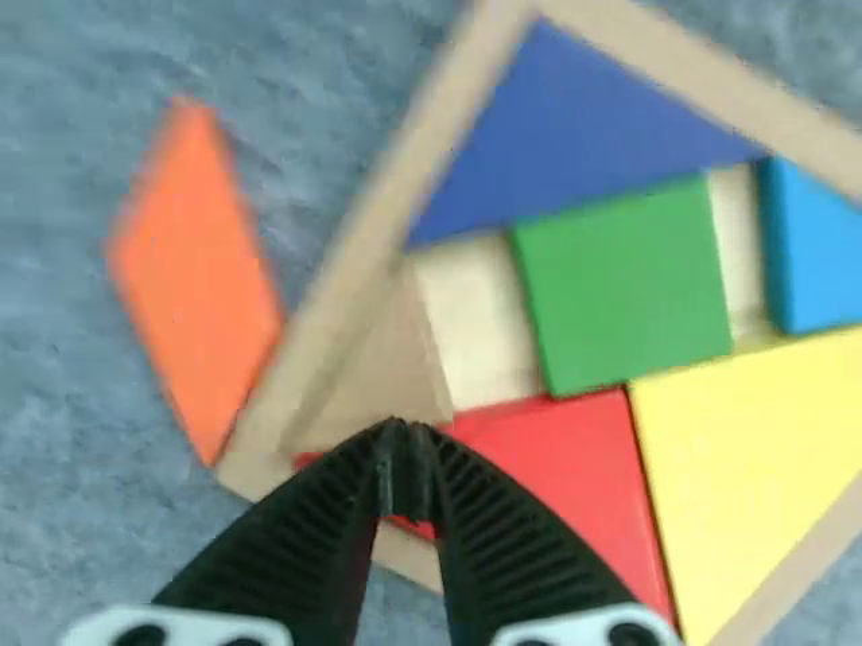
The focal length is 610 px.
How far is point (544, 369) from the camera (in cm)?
11.9
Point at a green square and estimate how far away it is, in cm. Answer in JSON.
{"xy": [621, 272], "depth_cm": 11.2}
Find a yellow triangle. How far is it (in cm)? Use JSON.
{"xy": [752, 438], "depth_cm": 11.9}
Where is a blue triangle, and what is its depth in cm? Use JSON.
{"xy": [812, 225], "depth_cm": 10.9}
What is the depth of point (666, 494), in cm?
12.3
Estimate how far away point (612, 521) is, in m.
0.125
